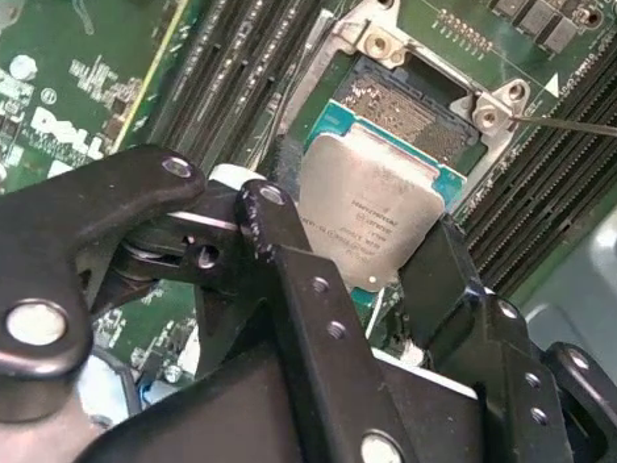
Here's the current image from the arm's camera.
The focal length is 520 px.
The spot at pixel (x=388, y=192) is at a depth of 0.143 m.
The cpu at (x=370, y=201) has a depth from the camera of 0.144 m.
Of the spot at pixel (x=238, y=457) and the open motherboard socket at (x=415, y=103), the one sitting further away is the open motherboard socket at (x=415, y=103).
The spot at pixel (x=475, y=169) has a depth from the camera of 0.195 m.
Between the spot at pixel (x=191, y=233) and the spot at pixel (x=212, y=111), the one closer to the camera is the spot at pixel (x=191, y=233).
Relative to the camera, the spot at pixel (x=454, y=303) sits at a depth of 0.124 m.
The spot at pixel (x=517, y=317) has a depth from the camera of 0.119 m.
